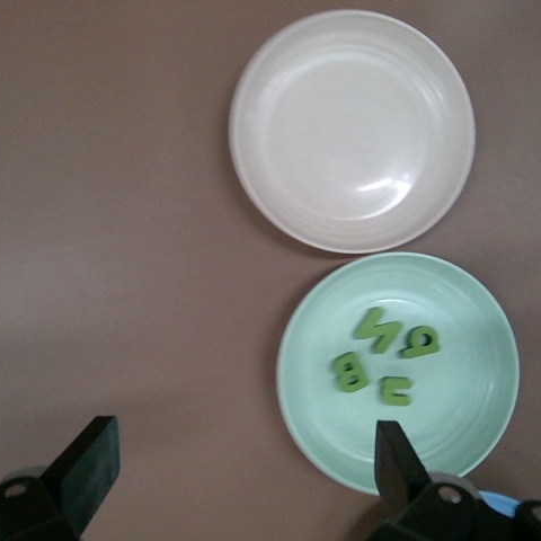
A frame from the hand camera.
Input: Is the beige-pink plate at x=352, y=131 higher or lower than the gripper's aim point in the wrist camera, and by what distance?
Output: 16.6 cm up
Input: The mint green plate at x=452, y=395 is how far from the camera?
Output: 37.2 cm
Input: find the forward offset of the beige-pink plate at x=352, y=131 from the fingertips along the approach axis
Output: 22.3 cm
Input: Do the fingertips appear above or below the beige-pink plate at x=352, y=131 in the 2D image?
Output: below
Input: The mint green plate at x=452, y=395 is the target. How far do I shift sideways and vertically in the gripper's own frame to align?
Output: 16.2 cm to the right, 5.8 cm down
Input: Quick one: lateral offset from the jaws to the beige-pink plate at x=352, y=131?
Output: 7.6 cm to the right
